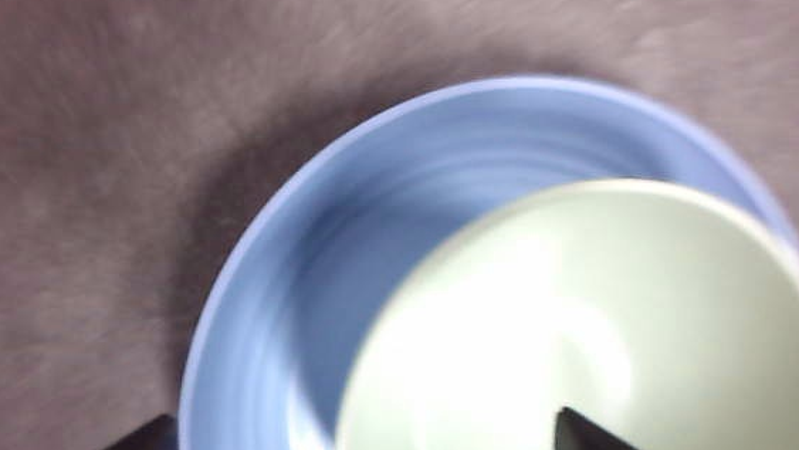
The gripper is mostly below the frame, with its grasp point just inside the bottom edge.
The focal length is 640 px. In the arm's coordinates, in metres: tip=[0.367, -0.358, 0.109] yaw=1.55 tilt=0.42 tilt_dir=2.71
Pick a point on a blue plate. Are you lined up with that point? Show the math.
Blue plate: pixel (302, 287)
Going straight down, the gripper lands at: (354, 407)
Error right in the image: about -0.009 m
Error up in the image: about 0.028 m
Image right, in the arm's axes = (cos(yaw), sin(yaw)) = (cos(1.55), sin(1.55)) = (0.021, 1.000)
Image up, in the arm's axes = (-sin(yaw), cos(yaw)) = (-1.000, 0.021)
Move = error right * image right + error up * image up = -0.009 * (0.021, 1.000) + 0.028 * (-1.000, 0.021) = (-0.028, -0.008) m
Target = tip + move = (0.367, -0.358) + (-0.028, -0.008) = (0.339, -0.366) m
Distance to move = sqrt((-0.028)^2 + (-0.008)^2) = 0.029 m
Lined up (within 0.02 m)? 0.029 >= 0.02, so no
